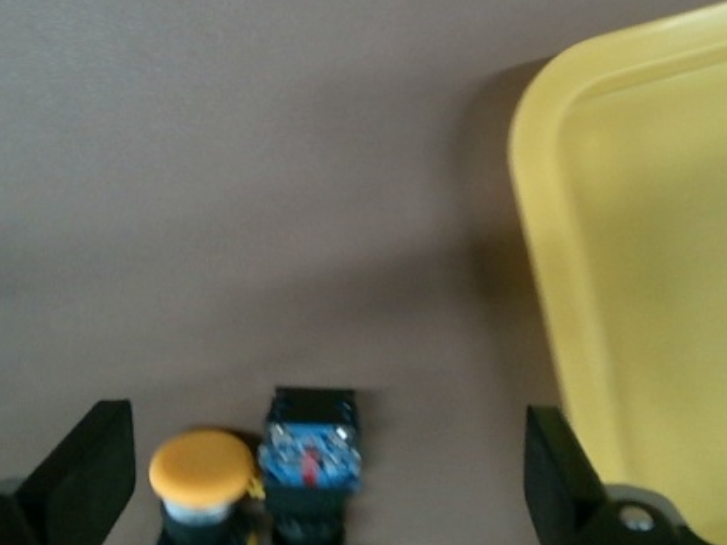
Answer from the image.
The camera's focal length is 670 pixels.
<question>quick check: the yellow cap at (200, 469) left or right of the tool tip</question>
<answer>My answer: left.</answer>
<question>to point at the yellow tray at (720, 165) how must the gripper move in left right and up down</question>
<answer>5.6 inches right and 2.1 inches up should do it.</answer>
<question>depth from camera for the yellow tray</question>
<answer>Around 10.1 inches.</answer>
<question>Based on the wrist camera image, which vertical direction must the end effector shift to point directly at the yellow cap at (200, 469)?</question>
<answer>Go down.</answer>
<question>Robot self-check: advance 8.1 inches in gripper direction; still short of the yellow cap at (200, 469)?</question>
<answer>No.</answer>
